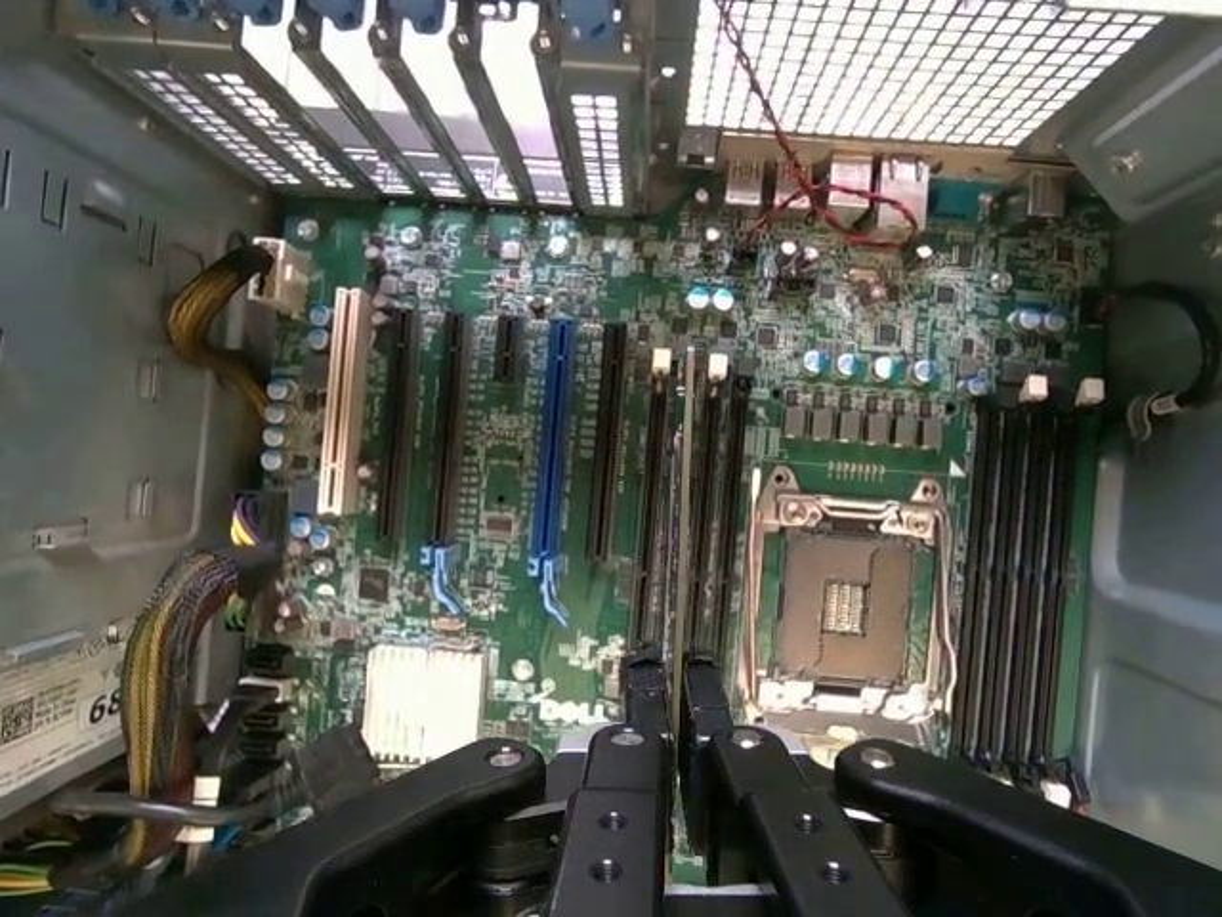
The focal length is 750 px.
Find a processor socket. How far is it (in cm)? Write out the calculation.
Pixel: (839, 600)
Edges: (843, 713), (852, 495)
Span in pixels = √((852 − 843)² + (713 − 495)²) = 218 px
Actual span ≈ 8.2 cm
Depth = focal length × actual span ÷ span in pixels = 750 × 8.2 ÷ 218 = 28.2 cm
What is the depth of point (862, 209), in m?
0.262
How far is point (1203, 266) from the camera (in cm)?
23.6
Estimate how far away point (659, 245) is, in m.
0.292
